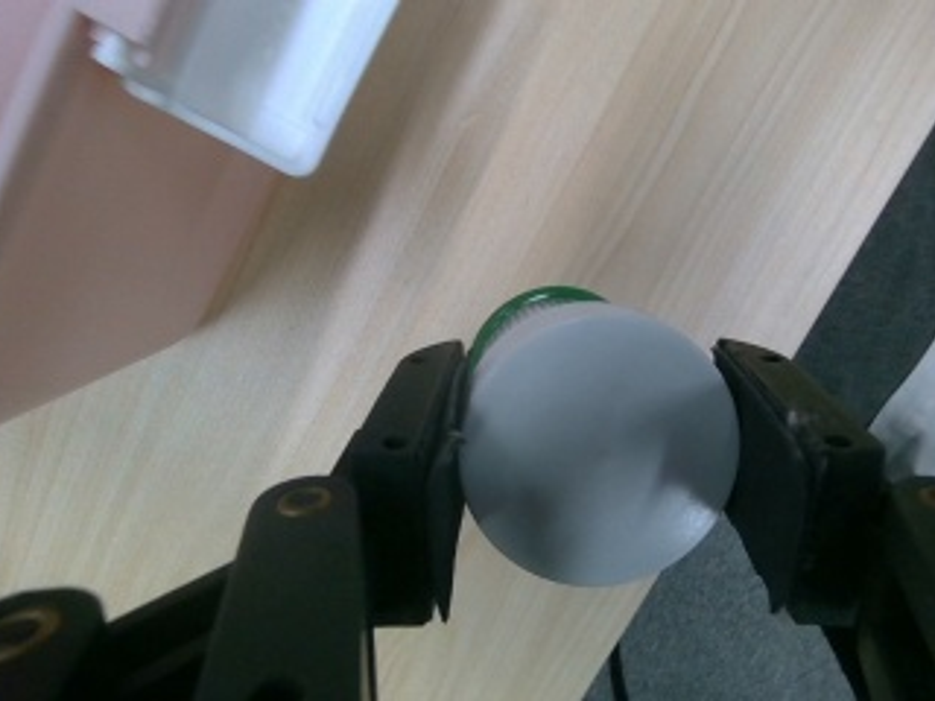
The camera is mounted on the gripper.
> With the gripper at the image centre, which of its sides is more likely to bump the white latch, right or left?
Left
> Would it be wrong to say the white latch is in the left half of the picture?
No
